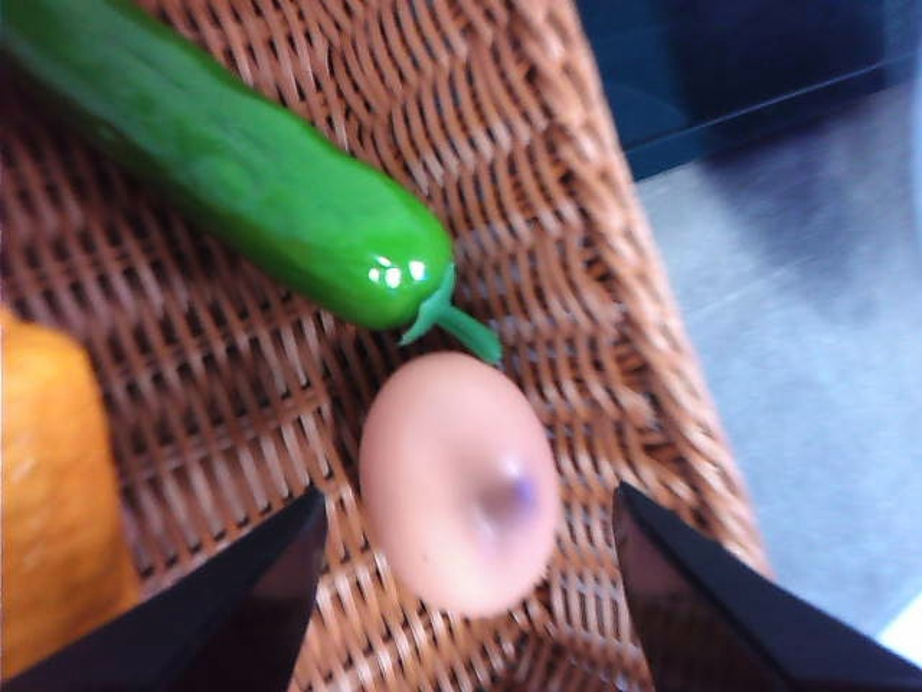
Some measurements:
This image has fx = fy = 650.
From this photo, how wide is the egg @ <458, 483>?
Answer: 4.3 centimetres
Measure the egg @ <458, 483> to the green cucumber @ <238, 160>, straight line.
Answer: 7.8 centimetres
Which of the egg @ <458, 483> and the orange vegetable @ <51, 492> is at the front, depth-wise?
Answer: The orange vegetable
